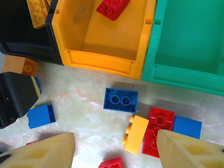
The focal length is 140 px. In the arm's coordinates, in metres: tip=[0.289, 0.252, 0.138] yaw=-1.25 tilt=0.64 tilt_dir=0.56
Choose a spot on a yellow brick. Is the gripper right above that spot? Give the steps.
Yellow brick: at (135, 135)
Where the gripper would land: (129, 121)
Gap right in the picture ≈ 0.010 m
Gap up in the picture ≈ -0.015 m
Picture right, in the arm's axes = (cos(yaw), sin(yaw)) = (cos(-1.25), sin(-1.25)) = (0.315, -0.949)
Picture up, in the arm's axes = (-sin(yaw), cos(yaw)) = (0.949, 0.315)
Move = gap right * picture right + gap up * picture up = 0.010 * (0.315, -0.949) + (-0.015) * (0.949, 0.315) = (-0.011, -0.014) m
New position = tip + move = (0.289, 0.252) + (-0.011, -0.014) = (0.278, 0.238) m
Length of the move = sqrt((-0.011)^2 + (-0.014)^2) = 0.018 m
Lined up (within 0.02 m)? 0.018 < 0.02, so yes
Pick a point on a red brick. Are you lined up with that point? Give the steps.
Red brick: at (160, 120)
Where the gripper would land: (129, 121)
Gap right in the picture ≈ 0.044 m
Gap up in the picture ≈ 0.002 m
Picture right, in the arm's axes = (cos(yaw), sin(yaw)) = (cos(-1.25), sin(-1.25)) = (0.315, -0.949)
Picture up, in the arm's axes = (-sin(yaw), cos(yaw)) = (0.949, 0.315)
Move = gap right * picture right + gap up * picture up = 0.044 * (0.315, -0.949) + 0.002 * (0.949, 0.315) = (0.016, -0.041) m
New position = tip + move = (0.289, 0.252) + (0.016, -0.041) = (0.305, 0.211) m
Length of the move = sqrt(0.016^2 + (-0.041)^2) = 0.044 m
Lined up (within 0.02 m)? 0.044 >= 0.02, so no
